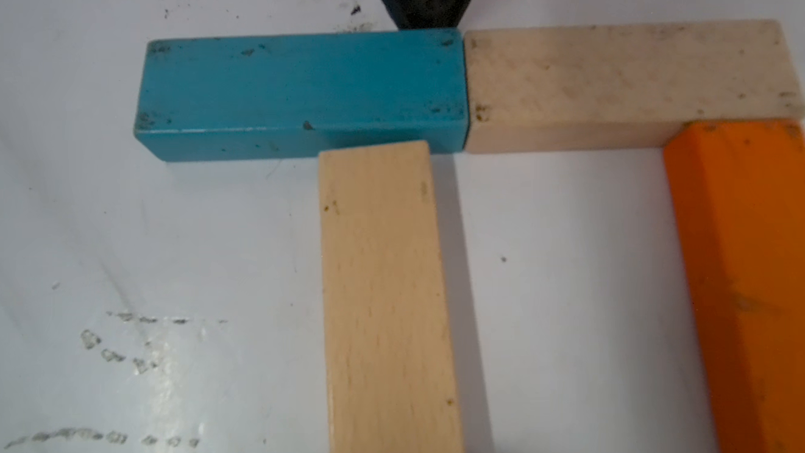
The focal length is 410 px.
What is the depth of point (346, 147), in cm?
11.5
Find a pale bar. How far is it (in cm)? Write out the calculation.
Location: (392, 350)
Edges: (326, 361), (452, 350)
Size in pixels = √((452 − 326)² + (361 − 350)²) = 126 px
Physical size ≈ 2.9 cm
Depth = focal length × physical size ÷ size in pixels = 410 × 2.9 ÷ 126 = 9.4 cm
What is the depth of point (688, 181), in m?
0.109
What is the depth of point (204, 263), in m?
0.113
